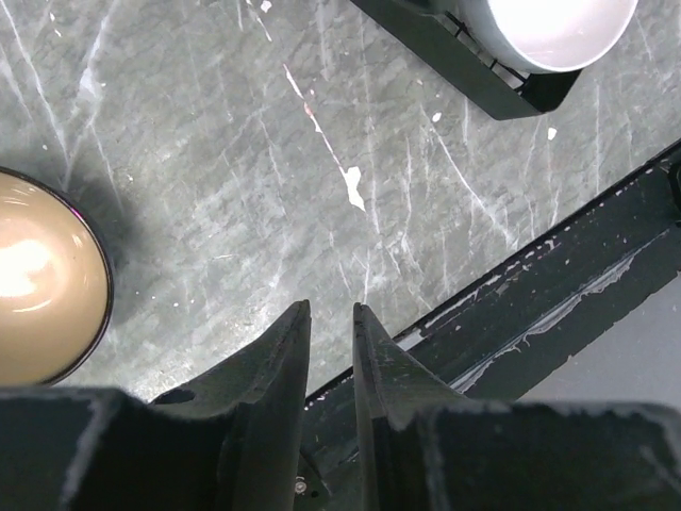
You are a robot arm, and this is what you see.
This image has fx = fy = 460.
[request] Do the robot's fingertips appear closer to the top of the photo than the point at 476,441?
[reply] yes
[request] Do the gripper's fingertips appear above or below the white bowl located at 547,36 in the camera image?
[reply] below
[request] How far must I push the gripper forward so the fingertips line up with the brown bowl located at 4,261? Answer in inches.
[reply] 3.5 in
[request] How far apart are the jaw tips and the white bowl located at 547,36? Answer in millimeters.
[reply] 234 mm
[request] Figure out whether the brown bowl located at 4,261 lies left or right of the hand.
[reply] left
